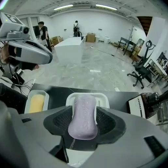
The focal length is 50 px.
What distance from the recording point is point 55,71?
1.322m

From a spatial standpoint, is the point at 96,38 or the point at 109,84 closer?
the point at 109,84

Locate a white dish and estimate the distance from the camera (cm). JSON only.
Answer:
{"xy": [104, 96], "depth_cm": 12.3}

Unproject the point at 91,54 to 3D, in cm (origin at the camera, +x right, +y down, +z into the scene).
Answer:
(28.6, -117.6, 182.1)

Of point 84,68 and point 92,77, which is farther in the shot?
point 84,68

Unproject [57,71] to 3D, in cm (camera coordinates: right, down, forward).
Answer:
(-78.2, -37.5, 132.2)

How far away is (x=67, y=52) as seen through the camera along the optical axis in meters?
1.172

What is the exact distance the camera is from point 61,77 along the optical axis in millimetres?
1191

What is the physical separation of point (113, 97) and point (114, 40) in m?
5.434

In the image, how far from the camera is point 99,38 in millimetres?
3266

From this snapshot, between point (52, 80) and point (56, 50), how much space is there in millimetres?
858

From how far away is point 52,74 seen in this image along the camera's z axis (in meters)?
1.250

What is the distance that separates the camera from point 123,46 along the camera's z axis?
83.97 inches

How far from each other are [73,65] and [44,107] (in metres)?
1.493

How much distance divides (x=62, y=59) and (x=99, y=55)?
1462mm

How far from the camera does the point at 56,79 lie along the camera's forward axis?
1.148m

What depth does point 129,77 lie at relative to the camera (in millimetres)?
1176
